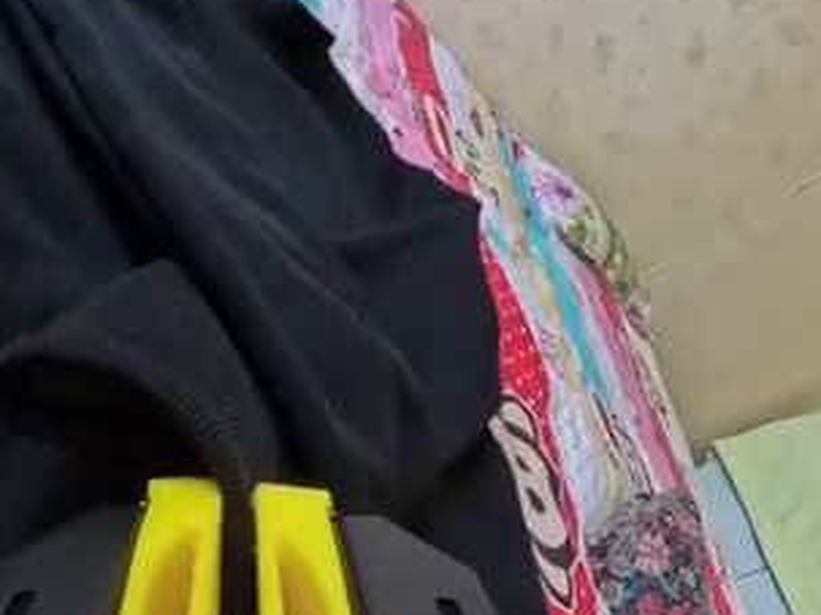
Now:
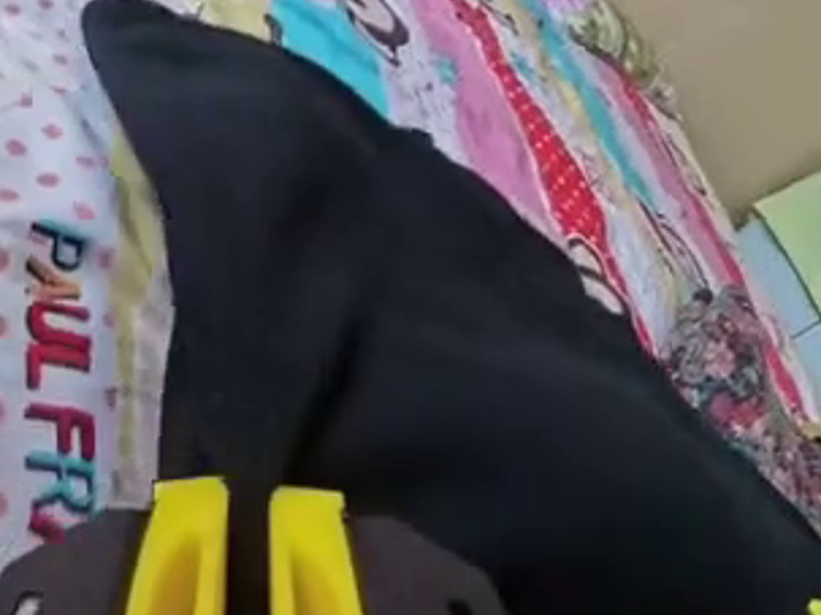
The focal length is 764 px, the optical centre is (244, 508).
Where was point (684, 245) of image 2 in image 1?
[633, 447]
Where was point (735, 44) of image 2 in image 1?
[720, 276]
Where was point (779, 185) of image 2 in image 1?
[742, 426]
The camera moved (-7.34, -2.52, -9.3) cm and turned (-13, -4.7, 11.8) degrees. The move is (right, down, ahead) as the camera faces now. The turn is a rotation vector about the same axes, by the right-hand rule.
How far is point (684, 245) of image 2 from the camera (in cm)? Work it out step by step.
Match in image 1: (633, 447)
Lens distortion: too large to triangulate
Depth ≈ 96.4 cm
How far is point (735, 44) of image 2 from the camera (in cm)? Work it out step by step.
Match in image 1: (720, 276)
Lens distortion: too large to triangulate
Depth ≈ 144.3 cm
